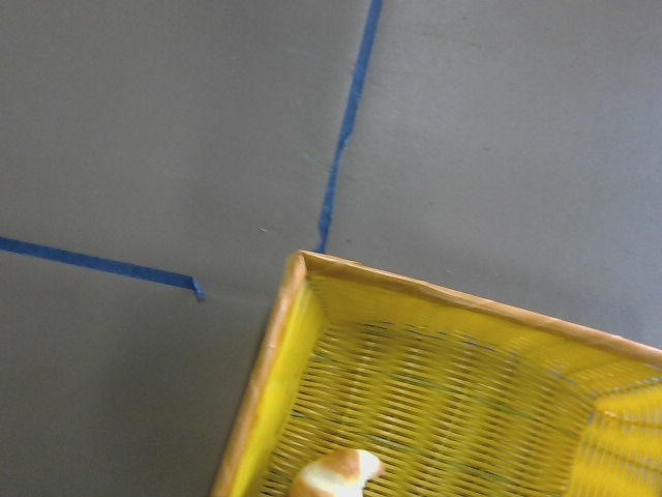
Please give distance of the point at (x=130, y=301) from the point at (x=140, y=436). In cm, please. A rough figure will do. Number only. 10
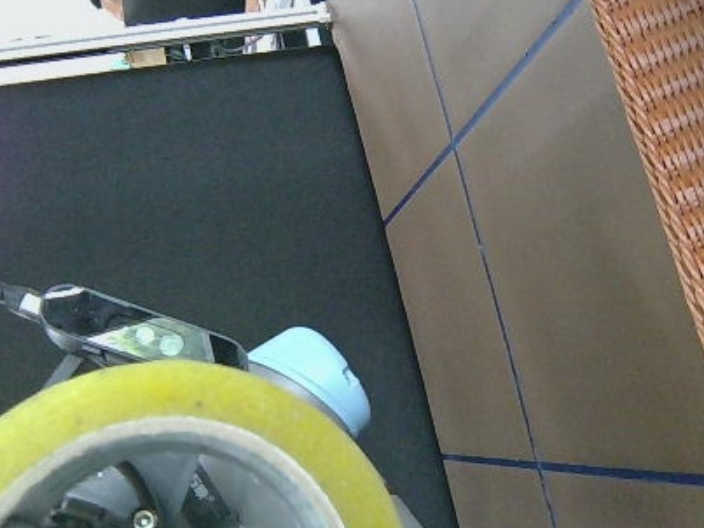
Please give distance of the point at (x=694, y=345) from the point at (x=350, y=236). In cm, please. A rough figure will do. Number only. 82
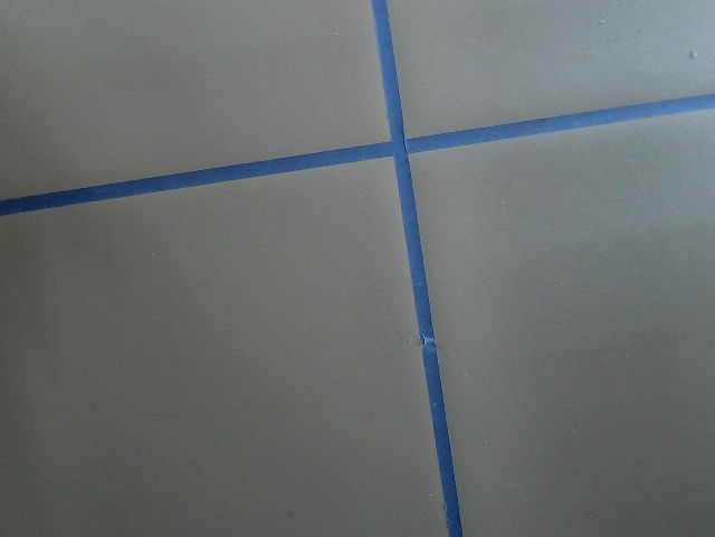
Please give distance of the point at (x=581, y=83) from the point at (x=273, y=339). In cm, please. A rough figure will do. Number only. 27
